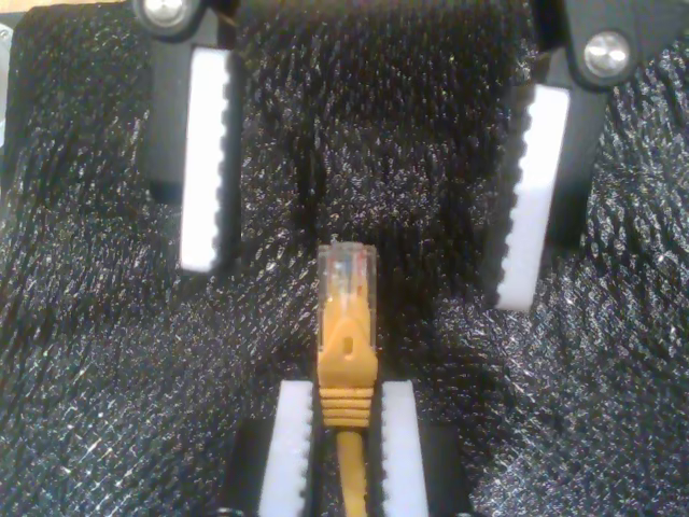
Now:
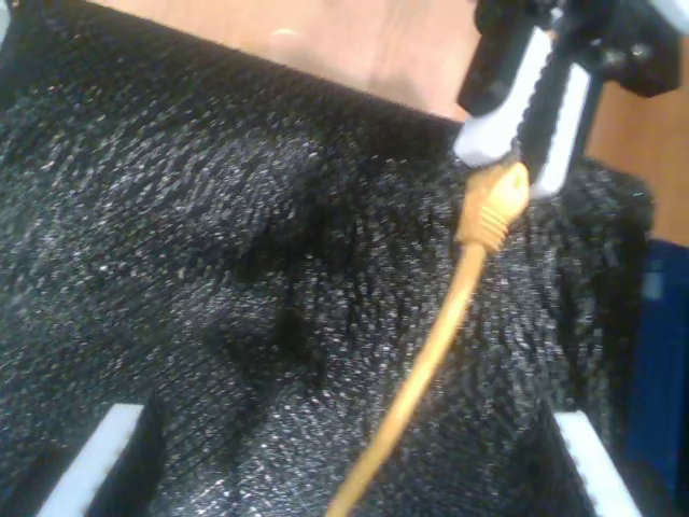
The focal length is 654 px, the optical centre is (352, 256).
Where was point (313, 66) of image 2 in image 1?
out of view
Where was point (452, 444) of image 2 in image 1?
[631, 397]
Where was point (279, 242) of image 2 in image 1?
[341, 202]
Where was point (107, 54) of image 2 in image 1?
[105, 52]
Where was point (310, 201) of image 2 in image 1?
[365, 142]
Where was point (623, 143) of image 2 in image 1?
out of view
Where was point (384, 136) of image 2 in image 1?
[438, 32]
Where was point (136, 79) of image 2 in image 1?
[140, 68]
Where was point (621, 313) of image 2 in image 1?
out of view
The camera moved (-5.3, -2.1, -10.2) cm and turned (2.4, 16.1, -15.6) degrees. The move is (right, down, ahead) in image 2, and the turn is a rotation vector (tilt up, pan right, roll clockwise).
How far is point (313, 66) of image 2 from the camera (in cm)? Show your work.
Match in image 1: out of view, so can't triangulate
Estimated depth ≈ 61.8 cm
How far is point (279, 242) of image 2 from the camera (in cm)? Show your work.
Match in image 1: (341, 202)
Lens distortion: small
Without the rotation = (341, 202) rotated by (-2.4, -16.1, 15.6) degrees = (166, 201)
Parallax in x = 166 - 279 = -113 px
Pixels from centre = 166 - 352 = -186 px
Depth = (focal length · move right - pixels from centre · move ahead) / parallax = (654 · (-5.3) - (-186) · (-10.2)) / (-113) = (-3466.2 - 1897.2) / (-113) = -5363.4 / (-113) = 47.5 cm
